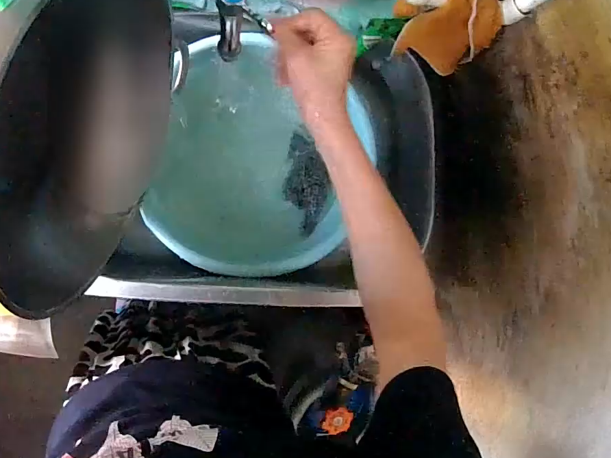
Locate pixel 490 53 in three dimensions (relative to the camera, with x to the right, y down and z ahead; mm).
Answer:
(250, -211, 469)

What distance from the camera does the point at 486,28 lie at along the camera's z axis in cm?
38.5

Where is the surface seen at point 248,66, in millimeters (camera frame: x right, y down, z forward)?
(-75, -236, 577)

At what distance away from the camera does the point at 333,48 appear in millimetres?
350

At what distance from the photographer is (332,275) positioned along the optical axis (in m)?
0.638

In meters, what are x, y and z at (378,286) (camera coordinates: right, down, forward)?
(0.069, 0.052, 0.383)

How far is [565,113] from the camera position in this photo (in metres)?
0.371

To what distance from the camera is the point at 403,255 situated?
1.236 feet

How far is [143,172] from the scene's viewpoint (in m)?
0.490

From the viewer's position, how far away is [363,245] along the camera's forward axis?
390 millimetres

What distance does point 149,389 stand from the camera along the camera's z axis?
0.419 m

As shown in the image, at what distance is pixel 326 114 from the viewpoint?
0.365m
